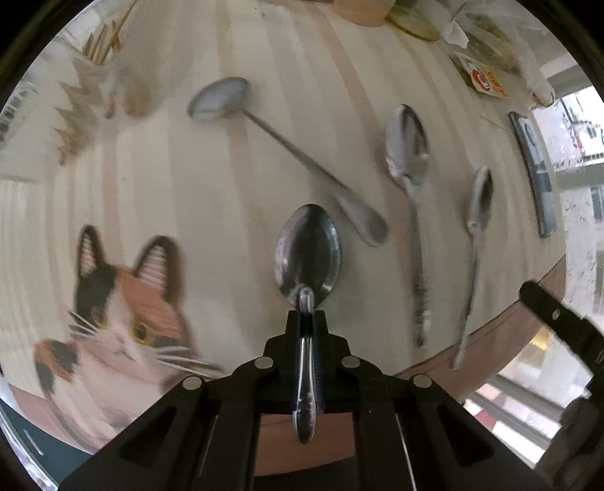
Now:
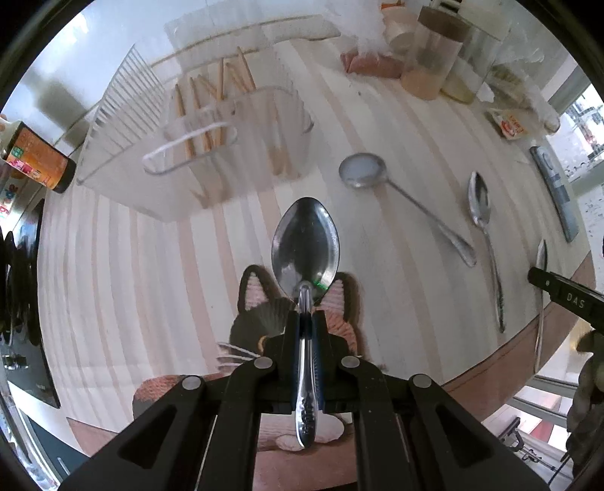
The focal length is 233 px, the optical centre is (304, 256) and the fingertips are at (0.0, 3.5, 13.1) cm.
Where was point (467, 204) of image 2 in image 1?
[382, 150]
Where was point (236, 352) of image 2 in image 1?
[78, 320]
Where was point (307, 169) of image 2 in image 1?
[154, 105]
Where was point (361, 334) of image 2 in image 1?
[184, 319]
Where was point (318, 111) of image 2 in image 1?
[195, 32]
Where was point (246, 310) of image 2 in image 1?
[82, 276]
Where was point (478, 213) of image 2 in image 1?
[401, 164]
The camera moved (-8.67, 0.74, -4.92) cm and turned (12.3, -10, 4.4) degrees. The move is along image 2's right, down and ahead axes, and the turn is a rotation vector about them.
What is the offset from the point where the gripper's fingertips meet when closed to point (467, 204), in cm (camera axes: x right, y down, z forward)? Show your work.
Same point in image 1: (382, 150)
Lens distortion: too large to triangulate
Estimated depth ≈ 18.1 cm
Right of the camera ≈ 15.8 cm
Down from the camera ≈ -5.0 cm
Offset = (right, down, depth) - fingertips = (15.8, -5.0, 18.1) - (0.0, 3.5, 13.1) = (15.8, -8.5, 5.0) cm
Is that point where the fingertips would close? no
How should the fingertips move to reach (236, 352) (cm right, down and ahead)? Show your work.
Same point in image 1: (78, 320)
Lens distortion: too large to triangulate
Estimated depth ≈ 16.4 cm
Right of the camera ≈ -5.3 cm
Down from the camera ≈ 7.4 cm
Offset = (right, down, depth) - fingertips = (-5.3, 7.4, 16.4) - (0.0, 3.5, 13.1) = (-5.3, 3.9, 3.3) cm
Is that point where the fingertips would close? no
